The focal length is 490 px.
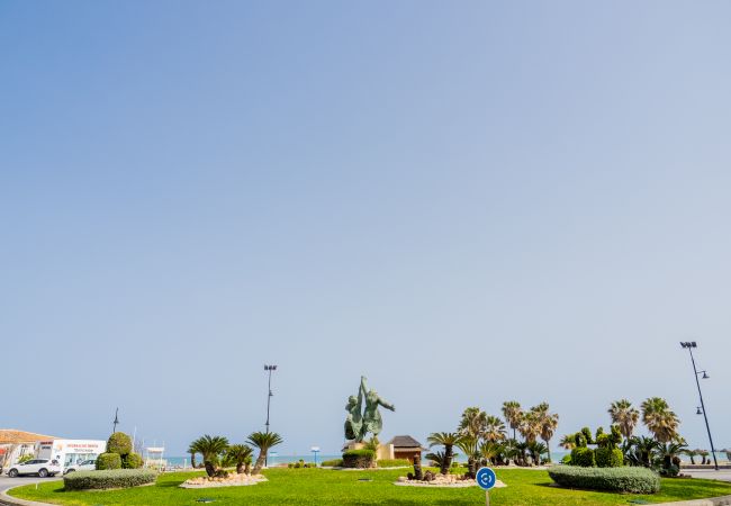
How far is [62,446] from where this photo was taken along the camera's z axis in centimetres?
5538

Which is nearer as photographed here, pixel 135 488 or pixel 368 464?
pixel 135 488

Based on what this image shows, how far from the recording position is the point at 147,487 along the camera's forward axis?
96.0 feet

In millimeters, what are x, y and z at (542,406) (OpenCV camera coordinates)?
(26912, 23324, 74938)

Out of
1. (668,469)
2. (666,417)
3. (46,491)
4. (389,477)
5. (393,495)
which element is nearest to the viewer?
(393,495)

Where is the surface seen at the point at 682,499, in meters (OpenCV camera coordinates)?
(14.32, 11.17, 22.31)

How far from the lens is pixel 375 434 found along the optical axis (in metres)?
48.4

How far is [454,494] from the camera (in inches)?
930

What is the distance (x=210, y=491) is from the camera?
25.6 m

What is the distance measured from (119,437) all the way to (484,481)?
28.4m

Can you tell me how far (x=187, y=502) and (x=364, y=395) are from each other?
2989 centimetres

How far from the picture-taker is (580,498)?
2202 centimetres

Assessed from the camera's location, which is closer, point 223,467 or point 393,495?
point 393,495

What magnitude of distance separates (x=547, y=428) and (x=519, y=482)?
47742 mm

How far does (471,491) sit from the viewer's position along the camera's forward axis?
2438cm

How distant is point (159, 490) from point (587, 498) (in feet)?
72.1

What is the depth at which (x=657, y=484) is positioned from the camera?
2494 cm

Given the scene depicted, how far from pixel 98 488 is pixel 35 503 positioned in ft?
23.6

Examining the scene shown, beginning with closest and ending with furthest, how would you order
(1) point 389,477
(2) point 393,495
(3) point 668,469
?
(2) point 393,495, (1) point 389,477, (3) point 668,469

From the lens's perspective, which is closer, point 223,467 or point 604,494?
point 604,494

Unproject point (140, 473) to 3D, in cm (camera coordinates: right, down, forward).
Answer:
(-1371, 1343, 2998)

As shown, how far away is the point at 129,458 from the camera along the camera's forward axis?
32.8 metres

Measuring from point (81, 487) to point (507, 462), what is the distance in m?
45.6
